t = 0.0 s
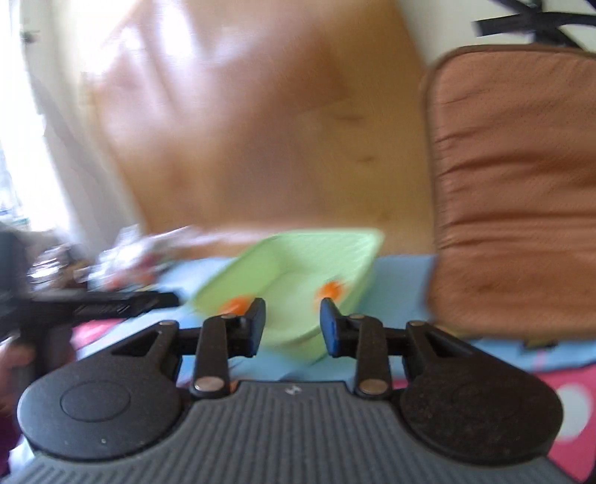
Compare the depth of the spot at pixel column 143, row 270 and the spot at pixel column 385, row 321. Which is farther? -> spot at pixel column 143, row 270
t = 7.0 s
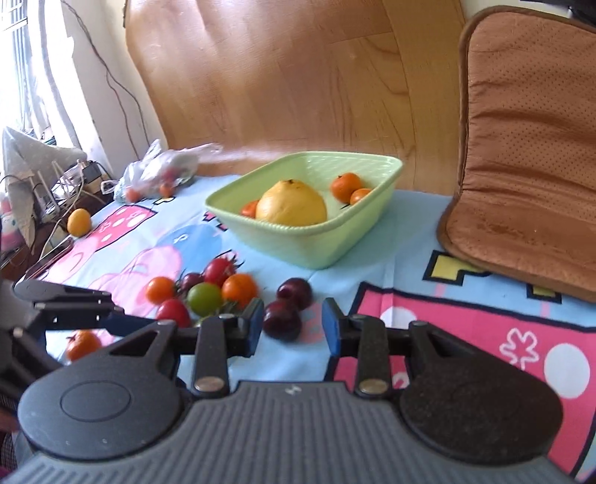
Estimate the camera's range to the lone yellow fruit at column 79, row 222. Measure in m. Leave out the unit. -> 0.491
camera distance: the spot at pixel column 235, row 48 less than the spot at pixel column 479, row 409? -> No
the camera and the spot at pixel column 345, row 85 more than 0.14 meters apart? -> Yes
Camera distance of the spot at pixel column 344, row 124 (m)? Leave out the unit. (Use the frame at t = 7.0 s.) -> 0.378
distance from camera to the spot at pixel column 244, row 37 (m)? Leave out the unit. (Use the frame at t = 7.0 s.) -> 0.356
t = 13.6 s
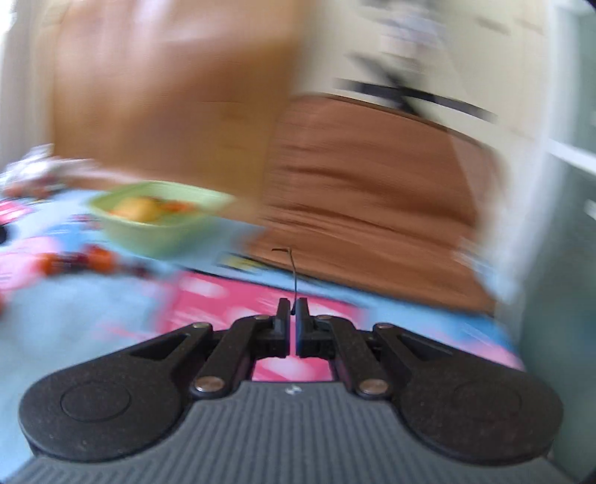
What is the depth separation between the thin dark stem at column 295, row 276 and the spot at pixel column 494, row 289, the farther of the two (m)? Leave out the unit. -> 0.053
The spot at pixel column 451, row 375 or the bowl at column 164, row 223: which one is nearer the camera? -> spot at pixel column 451, row 375
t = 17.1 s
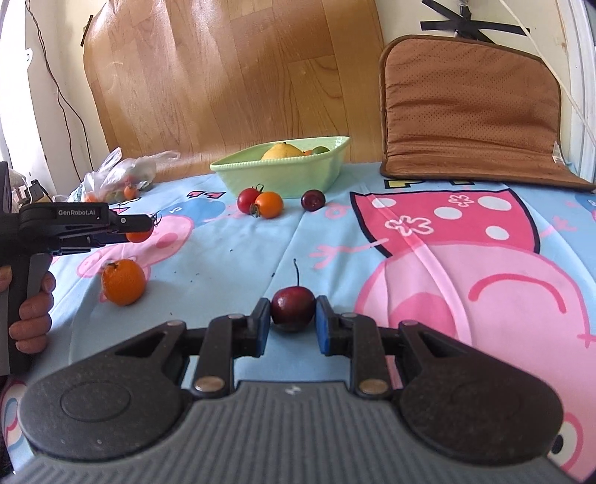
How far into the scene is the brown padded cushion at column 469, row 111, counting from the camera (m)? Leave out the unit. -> 0.374
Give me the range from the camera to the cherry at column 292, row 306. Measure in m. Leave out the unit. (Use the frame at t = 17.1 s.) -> 0.132
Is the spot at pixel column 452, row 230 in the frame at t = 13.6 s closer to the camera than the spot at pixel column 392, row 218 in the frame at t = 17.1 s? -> No
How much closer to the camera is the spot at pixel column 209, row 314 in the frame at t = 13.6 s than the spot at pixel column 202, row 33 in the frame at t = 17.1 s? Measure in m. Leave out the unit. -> 0.187
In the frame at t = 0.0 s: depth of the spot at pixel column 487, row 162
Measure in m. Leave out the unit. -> 0.240
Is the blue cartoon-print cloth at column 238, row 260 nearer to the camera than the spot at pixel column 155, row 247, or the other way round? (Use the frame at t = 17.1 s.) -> blue cartoon-print cloth at column 238, row 260
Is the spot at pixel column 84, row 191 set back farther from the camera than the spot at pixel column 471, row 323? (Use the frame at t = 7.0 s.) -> Yes
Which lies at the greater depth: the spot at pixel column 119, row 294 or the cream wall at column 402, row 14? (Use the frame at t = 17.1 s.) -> cream wall at column 402, row 14
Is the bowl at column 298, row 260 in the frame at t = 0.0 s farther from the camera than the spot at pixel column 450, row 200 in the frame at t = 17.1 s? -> Yes
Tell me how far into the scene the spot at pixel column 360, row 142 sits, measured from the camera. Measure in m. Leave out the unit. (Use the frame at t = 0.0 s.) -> 0.328
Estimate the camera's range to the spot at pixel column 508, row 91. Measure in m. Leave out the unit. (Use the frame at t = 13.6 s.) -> 0.320
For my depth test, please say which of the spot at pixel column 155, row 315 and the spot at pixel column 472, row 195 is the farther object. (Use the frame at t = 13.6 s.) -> spot at pixel column 472, row 195
